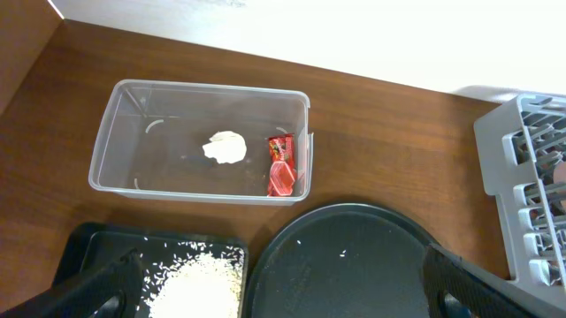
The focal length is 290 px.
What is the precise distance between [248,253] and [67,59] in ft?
1.76

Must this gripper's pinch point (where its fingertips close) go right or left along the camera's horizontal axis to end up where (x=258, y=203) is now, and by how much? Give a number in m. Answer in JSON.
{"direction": "left", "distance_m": 0.041}

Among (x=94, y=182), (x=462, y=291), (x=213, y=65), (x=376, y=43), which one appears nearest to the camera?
(x=462, y=291)

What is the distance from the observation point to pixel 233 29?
57.2 centimetres

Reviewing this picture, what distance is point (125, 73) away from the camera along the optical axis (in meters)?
0.58

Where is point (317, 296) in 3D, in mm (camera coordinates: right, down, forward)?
(53, 218, 456)

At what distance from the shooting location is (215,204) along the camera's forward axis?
1.632 feet

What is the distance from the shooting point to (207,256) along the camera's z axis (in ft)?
1.52

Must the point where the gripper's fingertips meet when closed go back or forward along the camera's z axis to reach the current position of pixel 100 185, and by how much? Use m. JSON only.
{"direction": "forward", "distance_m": 0.303}

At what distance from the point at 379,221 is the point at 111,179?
17.74 inches

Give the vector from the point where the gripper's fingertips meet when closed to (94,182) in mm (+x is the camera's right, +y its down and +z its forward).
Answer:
(-261, -3, 297)

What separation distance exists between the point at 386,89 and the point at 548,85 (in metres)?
0.31

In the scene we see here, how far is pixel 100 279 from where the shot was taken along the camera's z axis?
7.4 centimetres

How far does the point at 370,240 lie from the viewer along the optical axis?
494mm

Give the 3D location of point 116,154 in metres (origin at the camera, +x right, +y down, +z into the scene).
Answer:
(-0.270, -0.009, 0.458)

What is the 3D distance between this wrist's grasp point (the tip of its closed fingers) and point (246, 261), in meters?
0.40

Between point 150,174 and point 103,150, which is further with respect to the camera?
point 150,174

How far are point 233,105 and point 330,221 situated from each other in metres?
0.27

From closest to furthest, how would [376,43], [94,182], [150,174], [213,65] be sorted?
1. [94,182]
2. [150,174]
3. [376,43]
4. [213,65]

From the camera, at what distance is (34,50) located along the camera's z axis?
0.56 metres

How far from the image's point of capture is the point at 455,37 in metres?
0.50

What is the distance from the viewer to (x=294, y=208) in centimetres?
50.7

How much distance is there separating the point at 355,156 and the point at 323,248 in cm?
18.6

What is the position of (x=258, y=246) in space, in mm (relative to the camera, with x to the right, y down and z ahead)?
(-43, 144, 478)

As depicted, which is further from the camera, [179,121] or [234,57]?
[234,57]

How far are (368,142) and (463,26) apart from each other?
250 millimetres

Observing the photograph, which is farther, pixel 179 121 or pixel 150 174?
pixel 179 121
